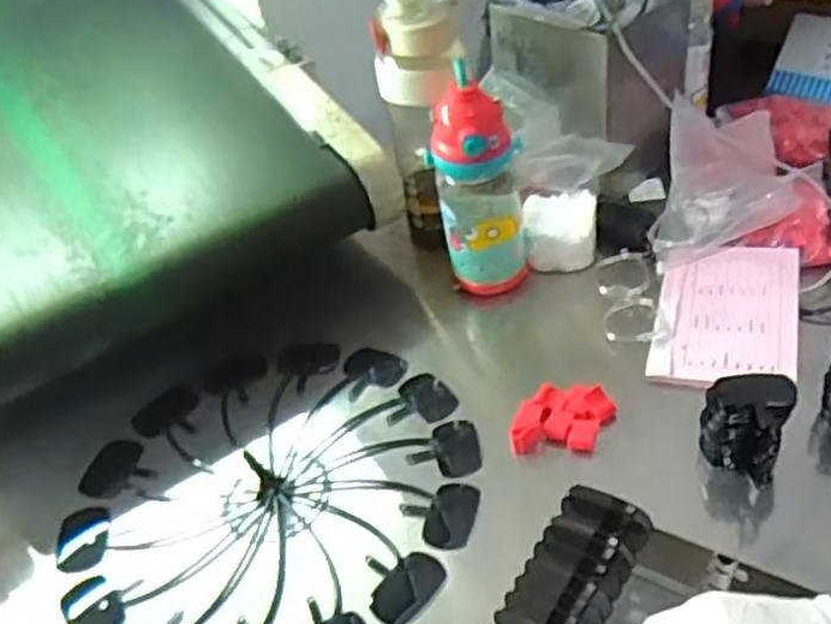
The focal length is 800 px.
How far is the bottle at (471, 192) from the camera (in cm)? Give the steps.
Endpoints: (459, 57), (486, 299)
Actual size ≈ 22.8 cm
Size in the image = √((486 - 459)² + (299 - 57)²) = 244 px
Depth = focal length × actual size / size in the image = 800 × 22.8 / 244 = 74.8 cm
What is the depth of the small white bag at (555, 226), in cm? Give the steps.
Endpoints: (564, 191), (564, 274)
Actual size ≈ 8.5 cm
Size in the image = 274 - 191 = 83 px
Depth = focal length × actual size / size in the image = 800 × 8.5 / 83 = 81.9 cm
